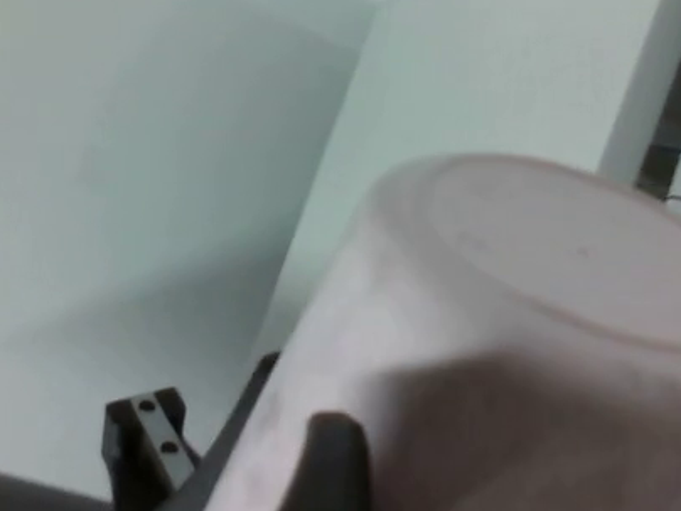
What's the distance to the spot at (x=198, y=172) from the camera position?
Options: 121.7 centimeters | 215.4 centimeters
121.7 centimeters
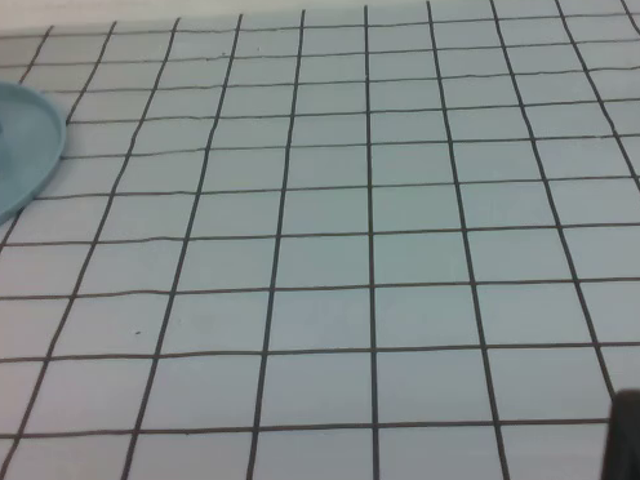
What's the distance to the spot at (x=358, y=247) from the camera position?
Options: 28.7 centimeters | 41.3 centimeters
41.3 centimeters
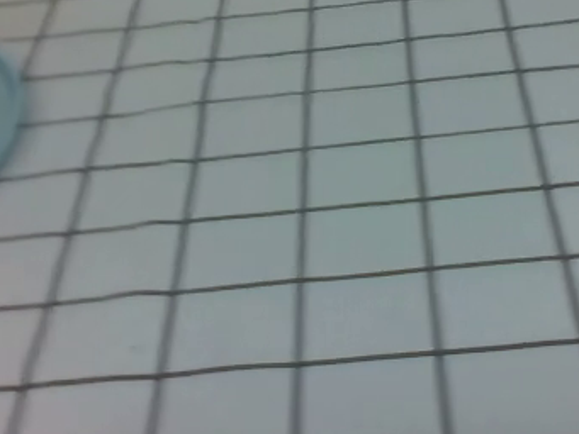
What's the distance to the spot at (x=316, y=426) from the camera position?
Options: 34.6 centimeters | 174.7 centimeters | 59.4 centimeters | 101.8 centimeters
34.6 centimeters
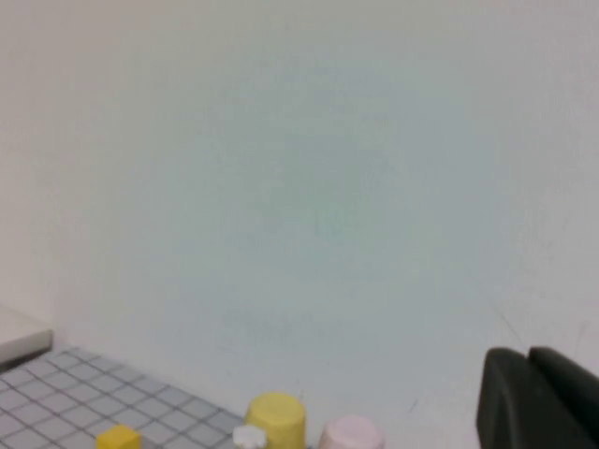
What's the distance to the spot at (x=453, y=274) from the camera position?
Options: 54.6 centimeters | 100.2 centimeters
54.6 centimeters
